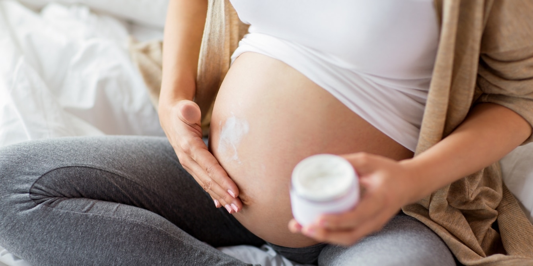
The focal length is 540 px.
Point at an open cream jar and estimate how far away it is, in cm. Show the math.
Location: (322, 187)
Edges: (292, 208), (352, 166)
Span in the image = √((352 − 292)² + (208 − 166)²) = 73 px
Physical span ≈ 7.7 cm
Distance = focal length × physical span ÷ span in the image = 540 × 7.7 ÷ 73 = 57.0 cm
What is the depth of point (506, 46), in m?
0.69
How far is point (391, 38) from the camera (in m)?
0.72
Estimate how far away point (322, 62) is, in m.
0.77
